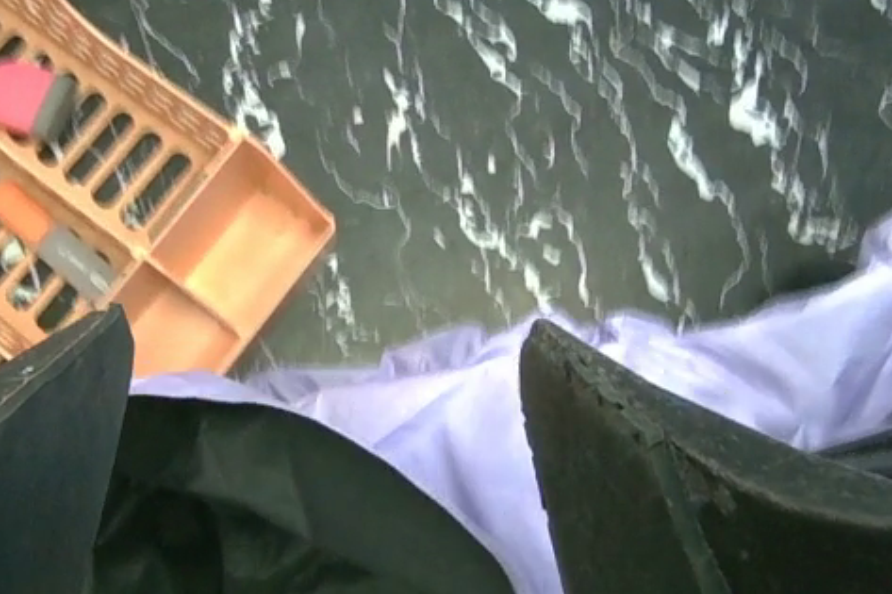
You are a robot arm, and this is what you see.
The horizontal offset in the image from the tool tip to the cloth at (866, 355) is 23.9 centimetres to the right.
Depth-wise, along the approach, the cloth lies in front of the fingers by 10.1 centimetres.
